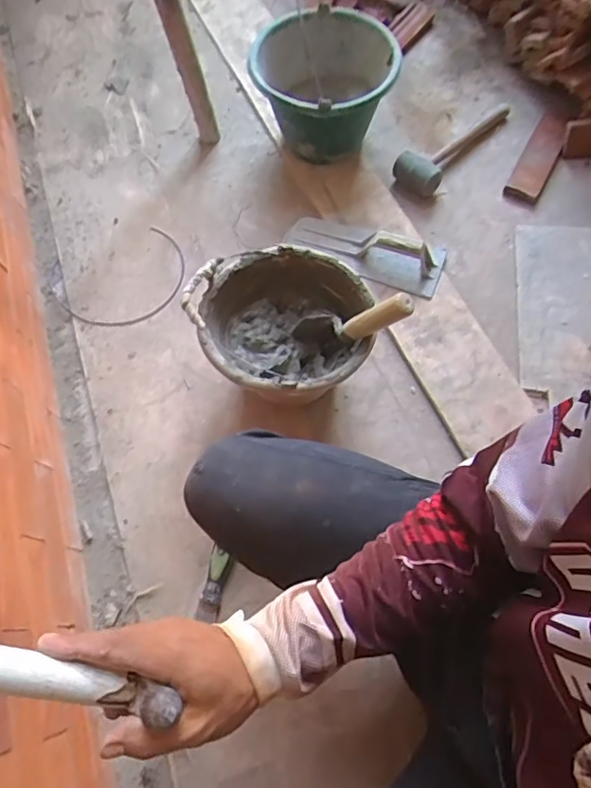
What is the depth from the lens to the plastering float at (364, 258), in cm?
100.0
